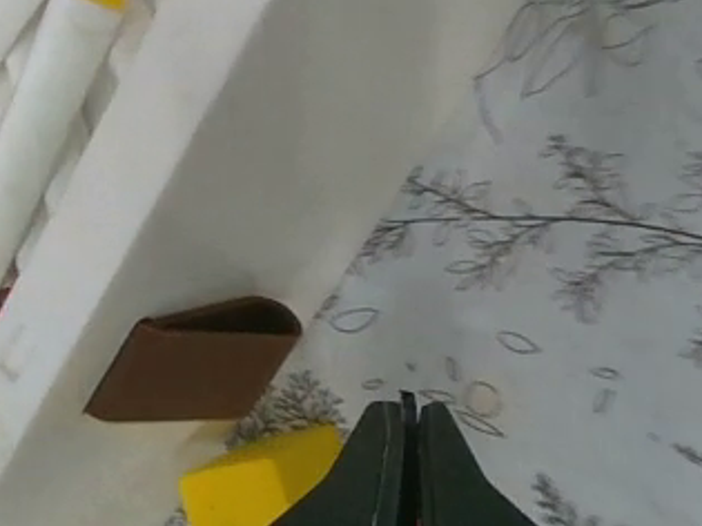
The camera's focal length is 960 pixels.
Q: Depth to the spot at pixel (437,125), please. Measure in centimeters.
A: 18.8 centimetres.
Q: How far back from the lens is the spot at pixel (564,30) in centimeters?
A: 17.6 centimetres.
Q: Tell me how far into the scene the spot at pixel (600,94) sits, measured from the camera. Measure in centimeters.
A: 17.3 centimetres.
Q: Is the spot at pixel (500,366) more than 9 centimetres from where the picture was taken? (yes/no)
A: Yes.
